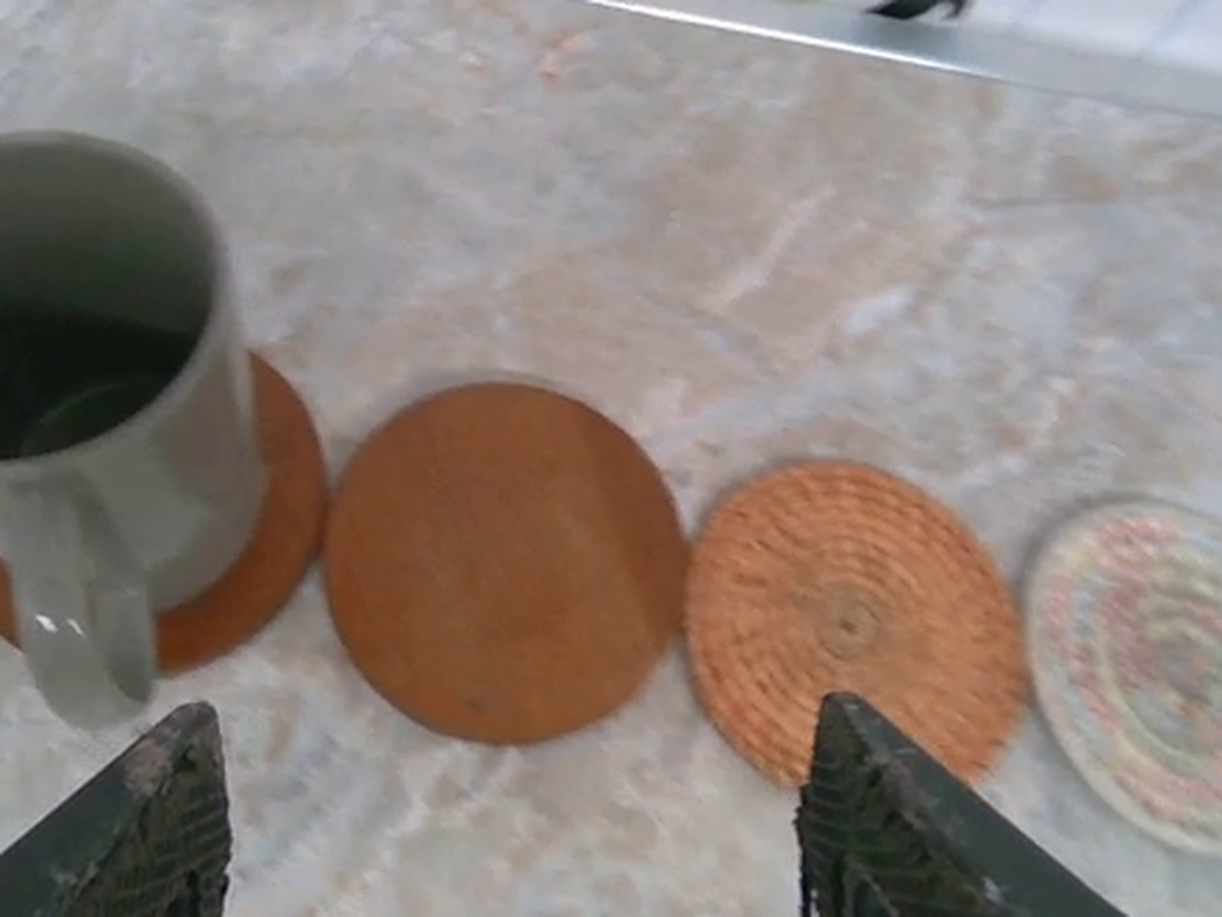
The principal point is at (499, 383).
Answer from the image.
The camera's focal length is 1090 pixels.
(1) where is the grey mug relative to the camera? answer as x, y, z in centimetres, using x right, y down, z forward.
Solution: [-12.2, -1.2, 28.4]
